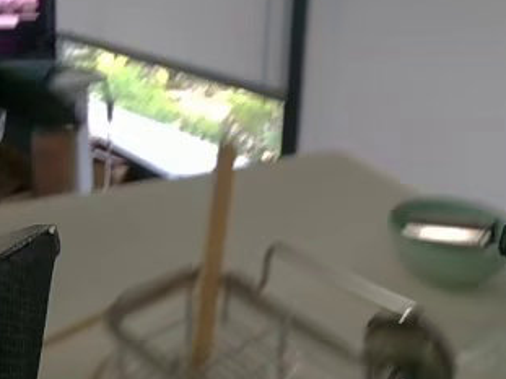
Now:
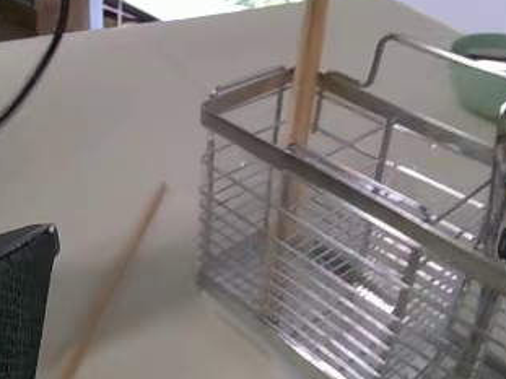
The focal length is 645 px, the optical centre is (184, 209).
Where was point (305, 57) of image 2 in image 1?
[209, 258]
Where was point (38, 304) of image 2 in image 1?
on the gripper
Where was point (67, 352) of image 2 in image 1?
out of view
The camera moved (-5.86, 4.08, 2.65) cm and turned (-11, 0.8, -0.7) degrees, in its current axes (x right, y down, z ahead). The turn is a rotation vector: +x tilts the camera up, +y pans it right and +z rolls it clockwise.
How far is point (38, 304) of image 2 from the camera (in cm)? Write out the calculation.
Same point in image 1: it moves with the camera, so can't triangulate
Estimated depth ~ 9.4 cm
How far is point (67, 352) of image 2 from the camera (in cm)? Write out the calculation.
Same point in image 1: out of view, so can't triangulate
Estimated depth ~ 38.0 cm
